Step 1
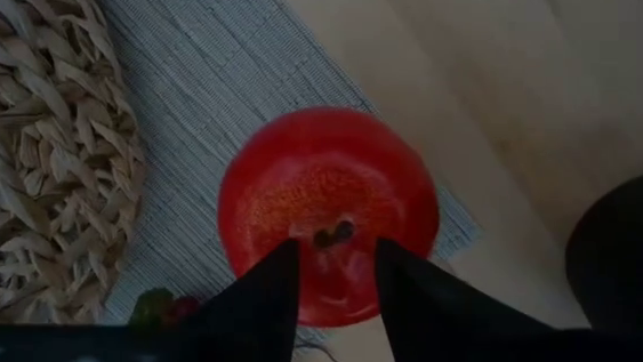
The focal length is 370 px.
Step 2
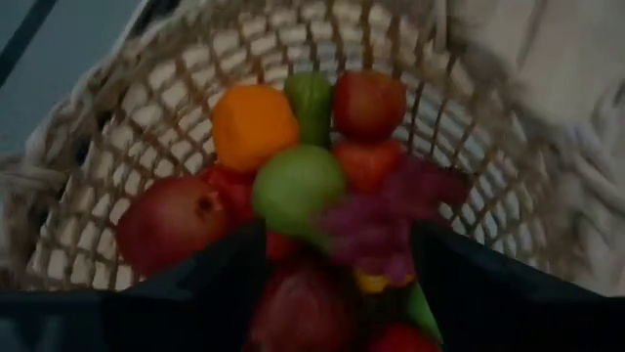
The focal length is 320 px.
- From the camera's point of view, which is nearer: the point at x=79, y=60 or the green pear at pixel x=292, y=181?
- I'd say the green pear at pixel x=292, y=181.
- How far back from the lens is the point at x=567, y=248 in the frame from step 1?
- That's 18.9 centimetres.
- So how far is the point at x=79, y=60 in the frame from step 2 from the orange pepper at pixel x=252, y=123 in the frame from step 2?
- About 26.1 centimetres.
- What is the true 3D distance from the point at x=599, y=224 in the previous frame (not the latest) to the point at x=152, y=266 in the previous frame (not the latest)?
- My estimate is 23.4 centimetres.
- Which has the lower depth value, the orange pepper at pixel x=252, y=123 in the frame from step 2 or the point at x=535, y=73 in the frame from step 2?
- It's the orange pepper at pixel x=252, y=123 in the frame from step 2.
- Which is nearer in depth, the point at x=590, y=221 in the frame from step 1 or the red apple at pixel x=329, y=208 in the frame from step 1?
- The red apple at pixel x=329, y=208 in the frame from step 1 is closest.
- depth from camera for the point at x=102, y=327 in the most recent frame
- About 3.5 centimetres from the camera.
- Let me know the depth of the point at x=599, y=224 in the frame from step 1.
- Roughly 17.5 centimetres from the viewpoint.
